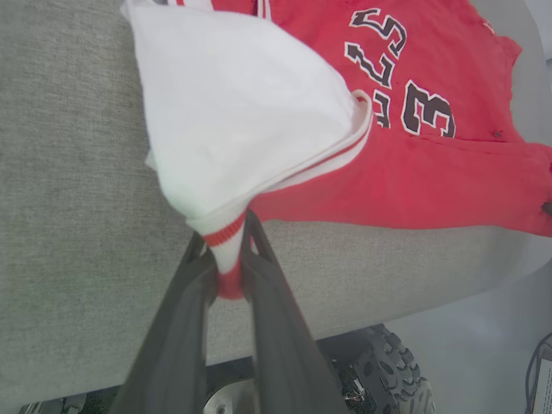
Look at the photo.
If I'm looking through this camera, how far away is the garment at x=393, y=167?
1. 113 millimetres
2. 222 millimetres
-> 2
the surface at x=390, y=16 vs the surface at x=460, y=253, which is further away
1. the surface at x=390, y=16
2. the surface at x=460, y=253
-> 2
Need depth of the surface at x=528, y=199 from the camera.
1. 478 millimetres
2. 307 millimetres
-> 2
